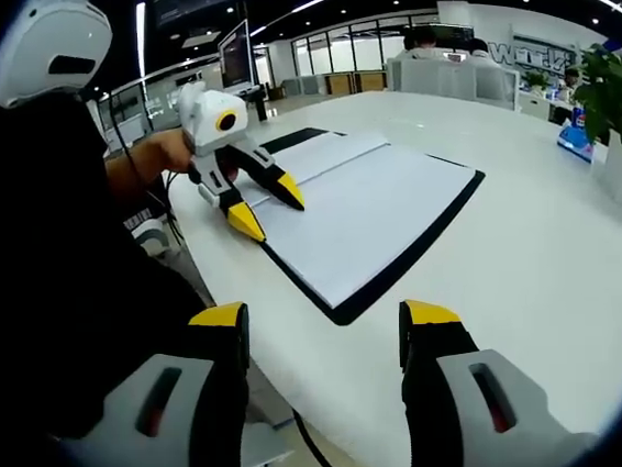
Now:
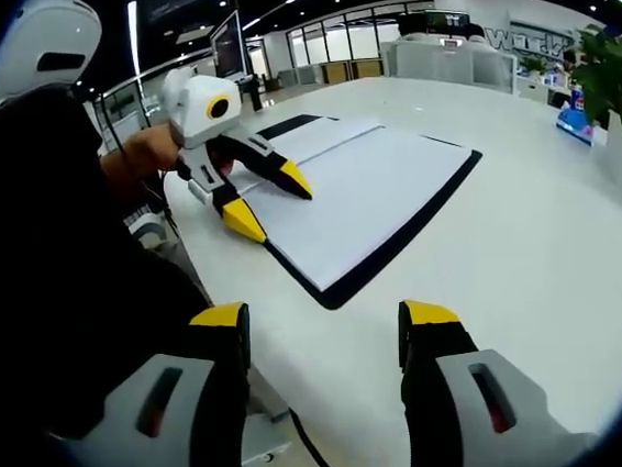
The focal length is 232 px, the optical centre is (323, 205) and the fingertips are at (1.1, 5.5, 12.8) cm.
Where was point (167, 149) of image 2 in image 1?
[181, 154]
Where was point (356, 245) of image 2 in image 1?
[365, 263]
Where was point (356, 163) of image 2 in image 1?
[363, 181]
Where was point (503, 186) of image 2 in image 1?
[505, 206]
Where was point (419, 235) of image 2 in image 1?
[425, 255]
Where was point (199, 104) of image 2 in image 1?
[209, 117]
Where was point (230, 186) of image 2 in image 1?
[235, 191]
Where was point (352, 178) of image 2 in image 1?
[358, 196]
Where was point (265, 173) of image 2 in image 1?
[265, 183]
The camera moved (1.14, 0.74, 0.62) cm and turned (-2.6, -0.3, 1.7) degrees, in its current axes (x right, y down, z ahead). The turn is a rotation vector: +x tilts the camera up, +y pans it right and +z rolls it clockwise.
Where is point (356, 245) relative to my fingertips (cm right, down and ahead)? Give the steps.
Same point in image 1: (365, 263)
Lens distortion: too large to triangulate
Depth by eye ≈ 19.3 cm
Right of the camera = (x − centre x) × depth / focal length = (356 − 323) × 19.3 / 232 = 2.7 cm
Down from the camera = (y − centre y) × depth / focal length = (245 − 205) × 19.3 / 232 = 3.3 cm
From the fingertips = (right, down, depth) − fingertips = (2.7, 3.3, 19.3) − (1.1, 5.5, 12.8) = (1.6, -2.2, 6.5) cm
Between the fingers? no
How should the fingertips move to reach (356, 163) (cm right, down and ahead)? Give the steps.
Same point in image 1: (363, 181)
Lens distortion: small
Without the rotation = (363, 181) rotated by (2.6, 0.3, -1.7) degrees = (364, 169)
Disparity in x = 364 − 356 = 8 px, too small to triangulate
Depth by eye ≈ 31.2 cm
Right of the camera ≈ 4.6 cm
Down from the camera ≈ -5.8 cm
From the fingertips = (right, down, depth) − fingertips = (4.6, -5.8, 31.2) − (1.1, 5.5, 12.8) = (3.5, -11.3, 18.4) cm
Between the fingers? no
